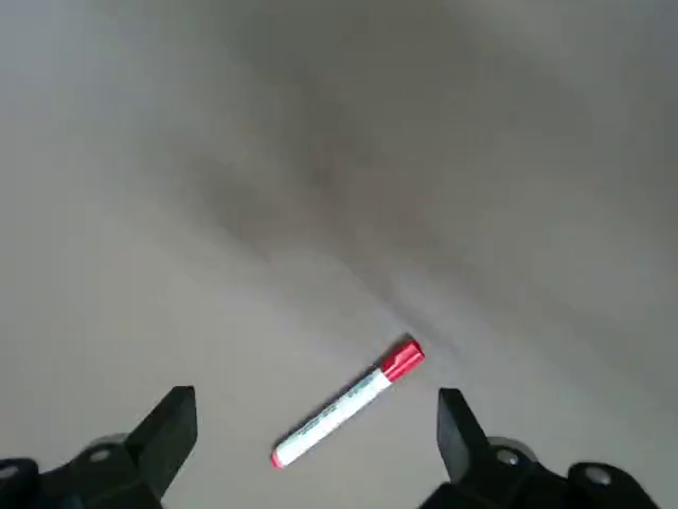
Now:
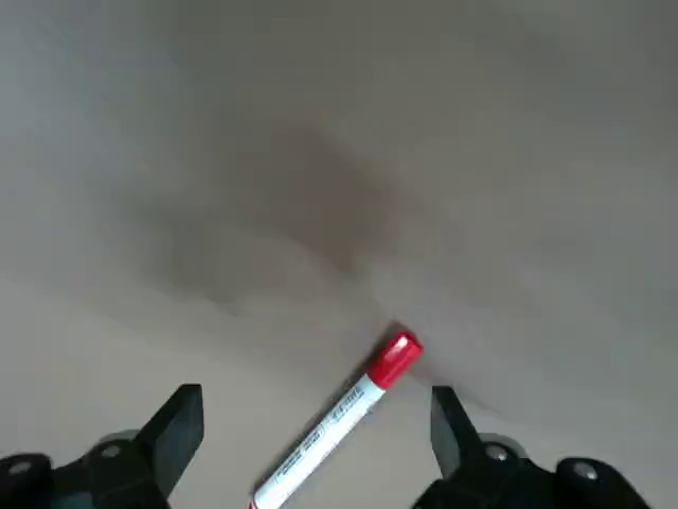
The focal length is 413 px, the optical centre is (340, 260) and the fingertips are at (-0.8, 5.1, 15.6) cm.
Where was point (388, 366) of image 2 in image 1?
[397, 365]
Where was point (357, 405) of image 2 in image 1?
[368, 390]
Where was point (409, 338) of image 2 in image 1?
[417, 346]
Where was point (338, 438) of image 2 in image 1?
[352, 412]
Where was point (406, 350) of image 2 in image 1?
[413, 355]
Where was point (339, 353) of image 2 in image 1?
[355, 346]
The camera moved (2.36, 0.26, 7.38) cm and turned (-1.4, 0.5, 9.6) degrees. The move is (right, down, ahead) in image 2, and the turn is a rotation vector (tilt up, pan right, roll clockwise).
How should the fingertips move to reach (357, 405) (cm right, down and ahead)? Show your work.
Same point in image 1: (368, 390)
Lens distortion: small
Corrected for the turn = (368, 390) rotated by (1.4, -0.5, -9.6) degrees = (384, 373)
Disparity in y = 373 - 405 = -32 px
Pixels from centre = 373 - 260 = 113 px
Depth = (focal length * move down - pixels from centre * move ahead) / disparity = (413 * 0.26 - 113 * 7.38) / (-32) = (107.38 - 833.94) / (-32) = -726.56 / (-32) = 22.7 cm
Right of the camera = (x - centre x) * depth / focal length = (357 - 340) * 22.7 / 413 = 0.9 cm
Down from the camera = (y - centre y) * depth / focal length = (405 - 260) * 22.7 / 413 = 8.0 cm
Offset = (right, down, depth) - fingertips = (0.9, 8.0, 22.7) - (-0.8, 5.1, 15.6) = (1.7, 2.9, 7.1) cm
Between the fingers? no
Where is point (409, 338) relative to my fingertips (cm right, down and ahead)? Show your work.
Same point in image 1: (417, 346)
Lens distortion: small
Corrected for the turn = (417, 346) rotated by (1.4, -0.5, -9.6) degrees = (425, 322)
Disparity in x = 425 - 409 = 16 px
Pixels from centre = 425 - 340 = 85 px
Depth = (focal length * move right - pixels from centre * move ahead) / disparity = (413 * 2.36 - 85 * 7.38) / 16 = (974.68 - 627.3) / 16 = 347.38 / 16 = 21.7 cm
Right of the camera = (x - centre x) * depth / focal length = (409 - 340) * 21.7 / 413 = 3.6 cm
Down from the camera = (y - centre y) * depth / focal length = (338 - 260) * 21.7 / 413 = 4.1 cm
Offset = (right, down, depth) - fingertips = (3.6, 4.1, 21.7) - (-0.8, 5.1, 15.6) = (4.4, -1.0, 6.1) cm
Between the fingers? no
